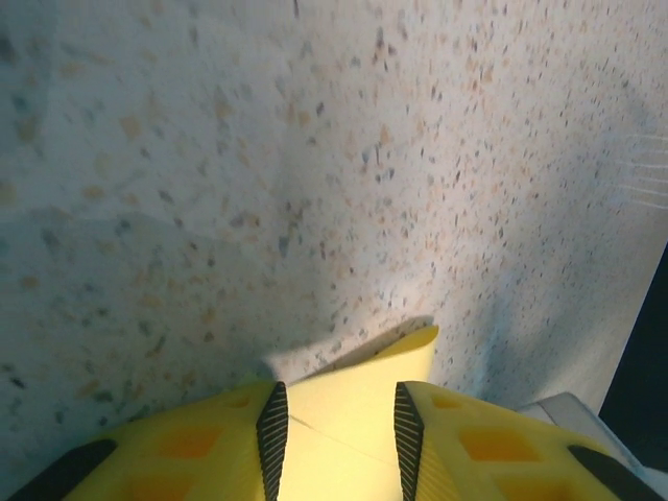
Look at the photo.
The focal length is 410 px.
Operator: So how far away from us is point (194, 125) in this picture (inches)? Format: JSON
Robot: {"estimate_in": 2.5}
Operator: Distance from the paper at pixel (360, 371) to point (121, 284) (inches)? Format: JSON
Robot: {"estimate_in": 2.8}
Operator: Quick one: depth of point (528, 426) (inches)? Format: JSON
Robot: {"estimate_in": 2.7}
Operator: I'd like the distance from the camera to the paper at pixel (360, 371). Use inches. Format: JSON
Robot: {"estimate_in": 4.5}
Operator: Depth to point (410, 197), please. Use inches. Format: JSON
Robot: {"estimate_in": 4.2}
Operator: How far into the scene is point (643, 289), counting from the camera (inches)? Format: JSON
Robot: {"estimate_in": 18.9}
